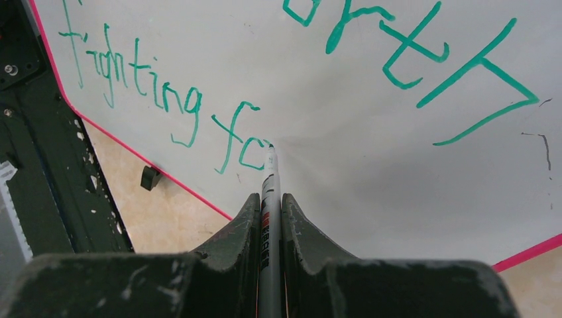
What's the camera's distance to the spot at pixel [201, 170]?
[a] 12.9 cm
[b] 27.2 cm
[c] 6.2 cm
b
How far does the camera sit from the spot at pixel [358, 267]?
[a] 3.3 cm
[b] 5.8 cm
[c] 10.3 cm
a
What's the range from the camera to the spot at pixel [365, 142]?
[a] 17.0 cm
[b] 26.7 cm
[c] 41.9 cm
a
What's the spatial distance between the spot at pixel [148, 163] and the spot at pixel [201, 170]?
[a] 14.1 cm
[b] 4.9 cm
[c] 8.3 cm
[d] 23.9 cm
c
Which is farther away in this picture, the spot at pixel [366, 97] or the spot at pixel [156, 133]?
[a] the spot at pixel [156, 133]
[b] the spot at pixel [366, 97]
a
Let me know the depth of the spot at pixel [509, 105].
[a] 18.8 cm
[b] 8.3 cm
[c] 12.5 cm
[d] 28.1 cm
c
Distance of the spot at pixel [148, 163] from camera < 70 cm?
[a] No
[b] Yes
b
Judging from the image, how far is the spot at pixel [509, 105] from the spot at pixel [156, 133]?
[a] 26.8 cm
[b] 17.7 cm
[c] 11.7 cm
a
